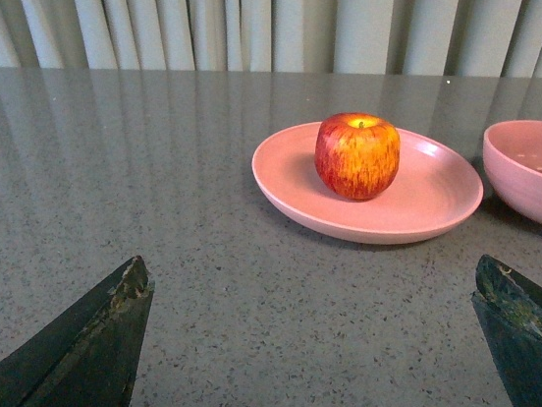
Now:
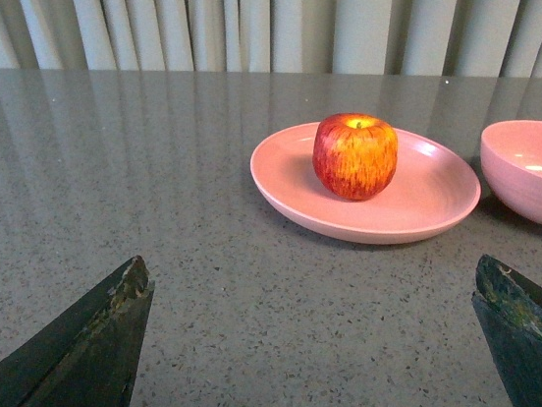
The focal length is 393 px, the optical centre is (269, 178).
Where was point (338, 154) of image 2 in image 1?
[340, 154]
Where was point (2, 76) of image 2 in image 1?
[3, 74]
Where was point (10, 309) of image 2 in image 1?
[11, 308]
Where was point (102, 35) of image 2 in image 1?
[103, 34]
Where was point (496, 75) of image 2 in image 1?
[497, 75]
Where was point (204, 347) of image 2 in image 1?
[206, 347]
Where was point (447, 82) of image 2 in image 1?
[448, 82]
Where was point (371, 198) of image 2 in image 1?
[373, 197]
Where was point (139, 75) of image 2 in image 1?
[140, 74]
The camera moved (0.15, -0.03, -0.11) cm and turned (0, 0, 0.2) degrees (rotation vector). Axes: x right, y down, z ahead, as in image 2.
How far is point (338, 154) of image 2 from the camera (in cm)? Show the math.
Match in image 1: (340, 154)
Lens distortion: small
With the camera's turn undone = (340, 154) rotated by (0, 0, -0.2) degrees = (340, 154)
Disparity in x = 340 - 338 = 2 px, too small to triangulate
Estimated depth ≈ 30.4 cm
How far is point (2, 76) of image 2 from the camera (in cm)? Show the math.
Match in image 1: (3, 74)
Lens distortion: small
With the camera's turn undone = (3, 74) rotated by (0, 0, -0.2) degrees = (3, 75)
Disparity in x = 3 - 2 = 1 px, too small to triangulate
Estimated depth ≈ 66.9 cm
